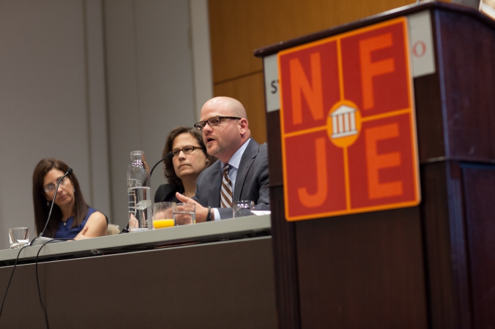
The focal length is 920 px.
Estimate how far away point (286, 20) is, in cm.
459.4
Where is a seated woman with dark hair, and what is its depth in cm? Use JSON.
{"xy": [64, 205], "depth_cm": 407.1}
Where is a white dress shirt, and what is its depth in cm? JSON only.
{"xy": [232, 171], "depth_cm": 353.3}
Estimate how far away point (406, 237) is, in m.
2.09
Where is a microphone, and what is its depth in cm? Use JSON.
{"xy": [151, 172], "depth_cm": 309.2}
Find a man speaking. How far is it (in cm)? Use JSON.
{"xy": [231, 161], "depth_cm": 355.7}
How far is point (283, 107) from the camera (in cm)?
221.4
